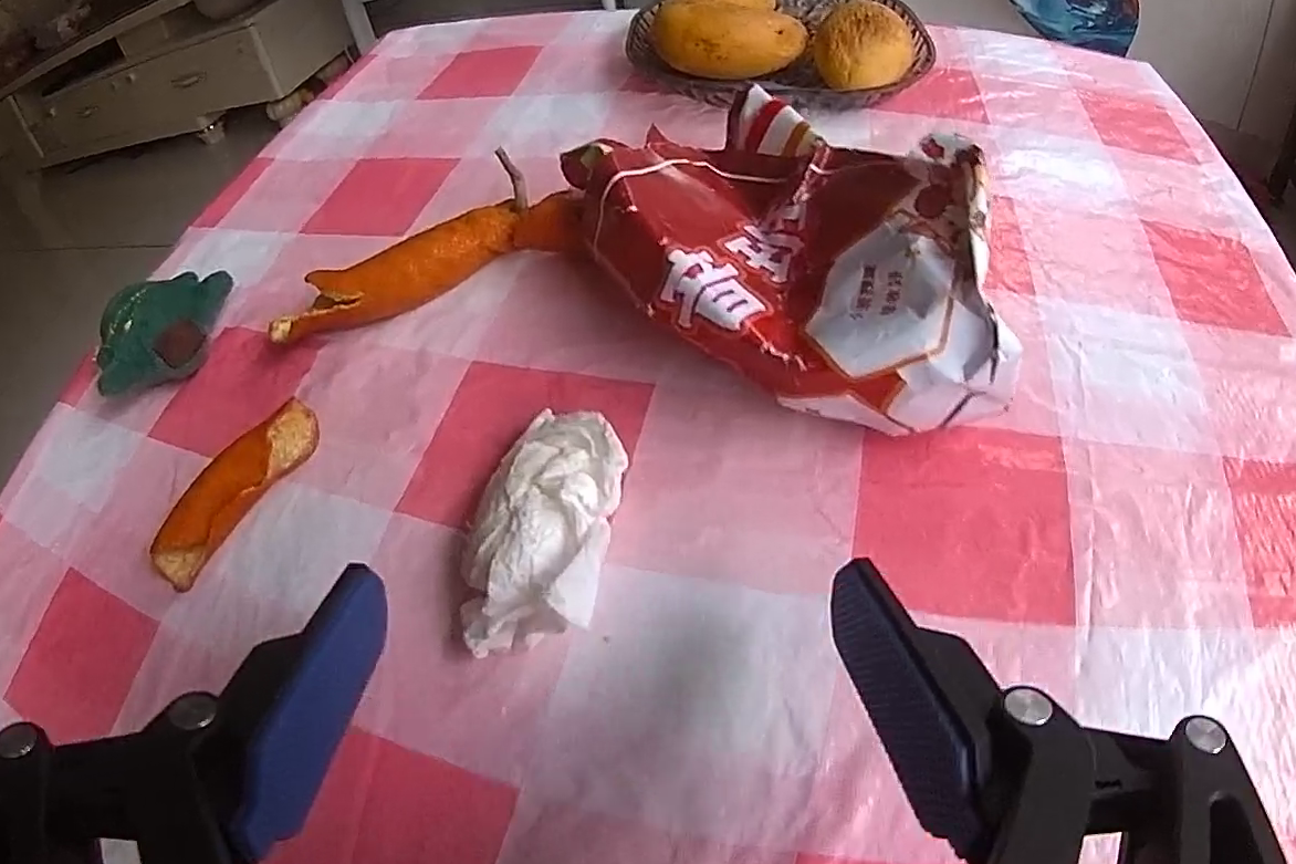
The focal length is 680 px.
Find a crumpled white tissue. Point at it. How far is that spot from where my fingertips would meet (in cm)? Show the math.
Where the fingertips would meet: at (611, 585), depth ≈ 12.9 cm
Crumpled white tissue: at (546, 530), depth ≈ 13.9 cm
Ahead = object depth - fingertip depth = 13.9 - 12.9 = 1.0 cm
Right of the fingertips ≈ -1.3 cm
Down from the fingertips ≈ -0.9 cm
Distance = √(ahead² + right² + down²) = √(1.0² + (-1.3)² + (-0.9)²) = 1.9 cm
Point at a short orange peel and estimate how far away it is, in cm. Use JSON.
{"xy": [237, 491], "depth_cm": 16.6}
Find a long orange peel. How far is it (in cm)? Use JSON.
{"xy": [430, 276], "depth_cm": 20.9}
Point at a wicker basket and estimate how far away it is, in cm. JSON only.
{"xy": [662, 60], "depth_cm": 28.1}
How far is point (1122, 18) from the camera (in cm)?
71.1
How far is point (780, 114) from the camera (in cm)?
19.6
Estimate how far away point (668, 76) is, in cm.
27.8
